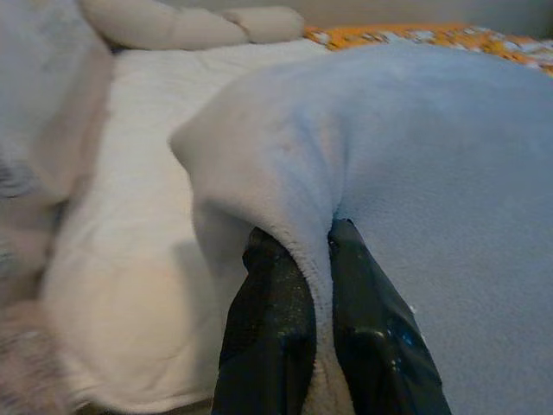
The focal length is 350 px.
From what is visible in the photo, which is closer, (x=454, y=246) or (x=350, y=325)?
(x=350, y=325)

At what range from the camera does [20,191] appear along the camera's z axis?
1.214 feet

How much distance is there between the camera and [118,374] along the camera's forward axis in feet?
0.99

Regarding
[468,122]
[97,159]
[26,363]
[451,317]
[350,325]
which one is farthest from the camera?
[97,159]

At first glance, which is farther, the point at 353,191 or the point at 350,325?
the point at 353,191

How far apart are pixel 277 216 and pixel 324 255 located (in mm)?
12

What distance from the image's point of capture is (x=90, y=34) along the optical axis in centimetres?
89.8

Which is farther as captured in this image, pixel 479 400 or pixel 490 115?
pixel 490 115

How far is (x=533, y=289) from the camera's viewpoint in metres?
0.10

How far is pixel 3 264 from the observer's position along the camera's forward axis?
0.32 metres

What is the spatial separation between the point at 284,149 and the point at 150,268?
0.34 m

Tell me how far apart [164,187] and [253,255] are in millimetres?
461

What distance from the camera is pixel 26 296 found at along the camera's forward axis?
333 millimetres

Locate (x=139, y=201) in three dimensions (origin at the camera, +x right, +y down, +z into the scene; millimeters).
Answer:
(-192, -11, 475)

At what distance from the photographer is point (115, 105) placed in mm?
739

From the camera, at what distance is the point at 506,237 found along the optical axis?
10.8 centimetres

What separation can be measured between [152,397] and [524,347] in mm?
303

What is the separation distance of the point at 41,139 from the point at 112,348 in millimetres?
319

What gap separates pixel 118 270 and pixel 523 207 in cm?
37.2

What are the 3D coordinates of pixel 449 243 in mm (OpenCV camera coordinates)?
(49, 10, 104)

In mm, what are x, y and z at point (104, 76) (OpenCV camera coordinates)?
(-427, -321, 846)

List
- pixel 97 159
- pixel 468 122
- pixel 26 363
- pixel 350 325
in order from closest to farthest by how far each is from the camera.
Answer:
pixel 350 325 → pixel 468 122 → pixel 26 363 → pixel 97 159

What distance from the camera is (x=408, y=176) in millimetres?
114
